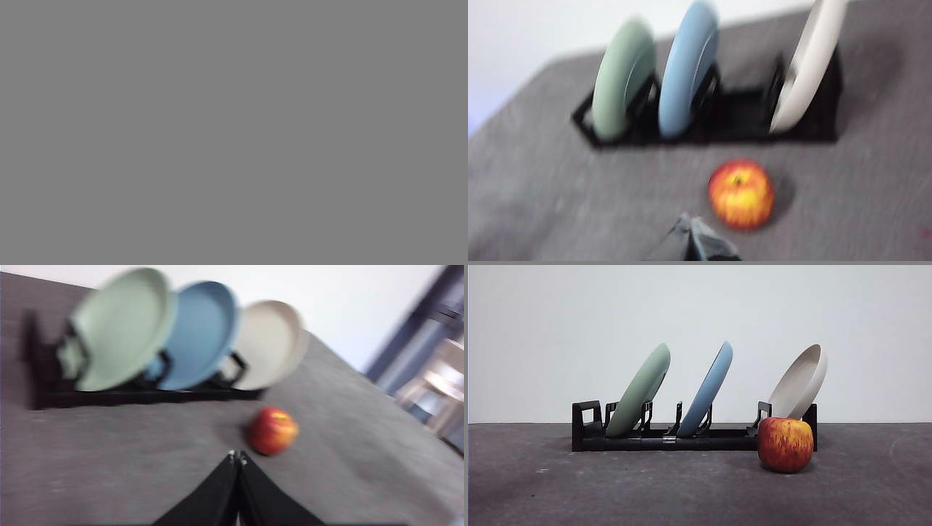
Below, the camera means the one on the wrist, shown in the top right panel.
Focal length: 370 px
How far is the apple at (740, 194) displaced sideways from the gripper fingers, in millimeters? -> right: 51
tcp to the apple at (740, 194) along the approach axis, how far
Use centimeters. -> 22.3
